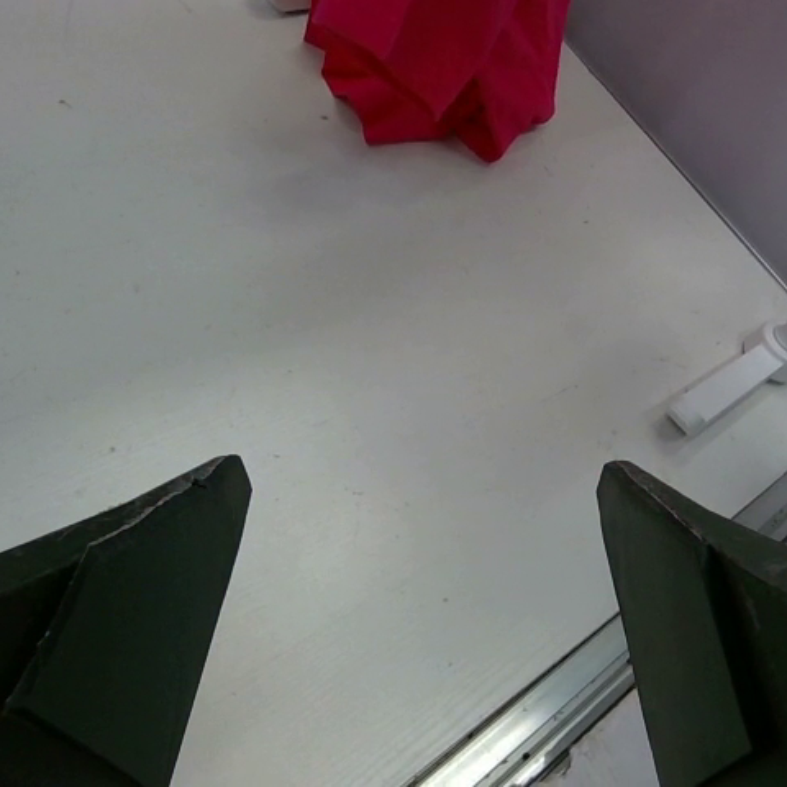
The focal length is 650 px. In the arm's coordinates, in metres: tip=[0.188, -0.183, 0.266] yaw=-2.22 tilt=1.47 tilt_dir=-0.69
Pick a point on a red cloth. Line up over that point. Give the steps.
Red cloth: at (428, 69)
Spot straight below the gripper: (265, 668)
Gap right in the picture: about 0.038 m
Gap up in the picture: about 0.394 m
Picture right, in the arm's axes = (cos(yaw), sin(yaw)) = (cos(-2.22), sin(-2.22)) = (-0.605, -0.797)
Picture up, in the arm's axes = (-sin(yaw), cos(yaw)) = (0.797, -0.605)
Move = gap right * picture right + gap up * picture up = 0.038 * (-0.605, -0.797) + 0.394 * (0.797, -0.605) = (0.291, -0.269) m
Target = tip + move = (0.188, -0.183) + (0.291, -0.269) = (0.479, -0.452) m
Distance to move = sqrt(0.291^2 + (-0.269)^2) = 0.396 m
Lined up to begin with (within 0.02 m)? 0.396 >= 0.02, so no
